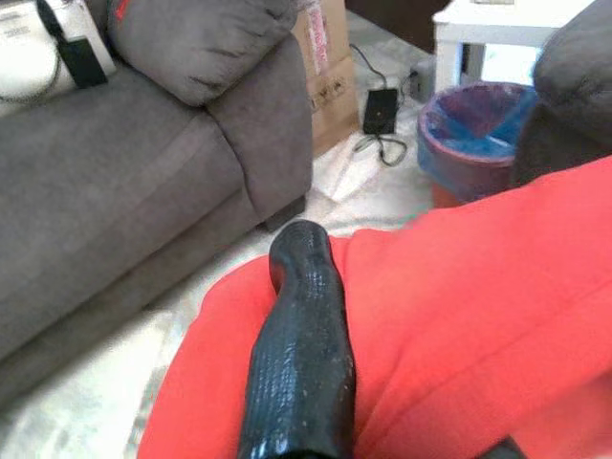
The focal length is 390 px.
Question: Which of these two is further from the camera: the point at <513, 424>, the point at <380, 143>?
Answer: point at <380, 143>

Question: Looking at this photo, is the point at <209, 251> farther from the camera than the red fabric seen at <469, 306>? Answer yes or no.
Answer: Yes

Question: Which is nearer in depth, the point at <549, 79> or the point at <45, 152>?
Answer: point at <549, 79>

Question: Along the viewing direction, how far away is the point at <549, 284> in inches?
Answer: 2.4

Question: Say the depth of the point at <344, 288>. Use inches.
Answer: 2.9

